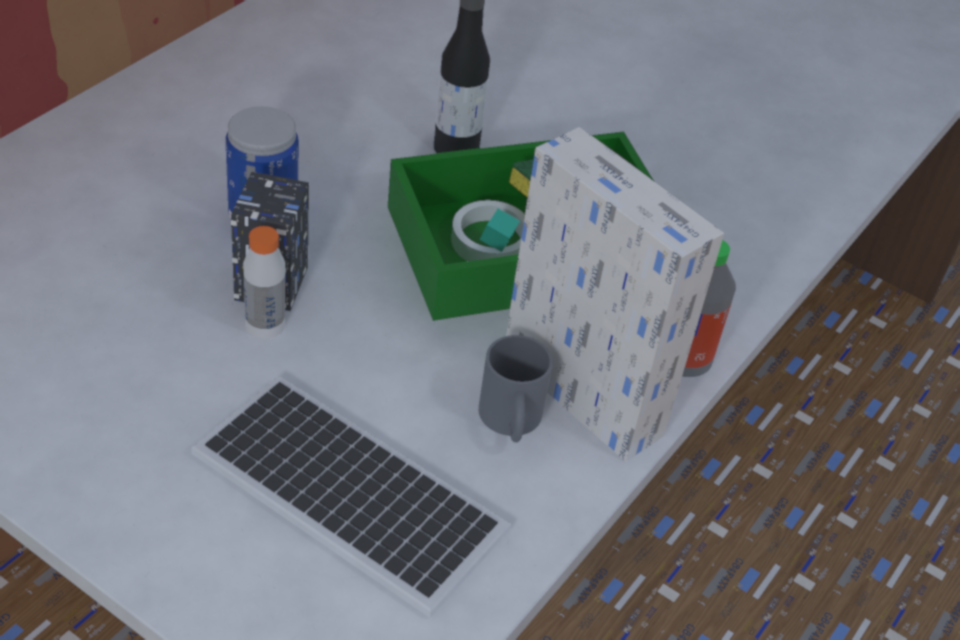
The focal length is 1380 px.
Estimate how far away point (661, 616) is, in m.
2.199
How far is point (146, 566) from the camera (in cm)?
129.2
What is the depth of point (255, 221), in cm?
146.0
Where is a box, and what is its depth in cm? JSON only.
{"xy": [610, 288], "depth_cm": 133.2}
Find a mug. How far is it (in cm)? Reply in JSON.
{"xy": [514, 398], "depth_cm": 140.7}
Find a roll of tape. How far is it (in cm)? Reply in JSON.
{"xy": [477, 215], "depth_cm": 167.3}
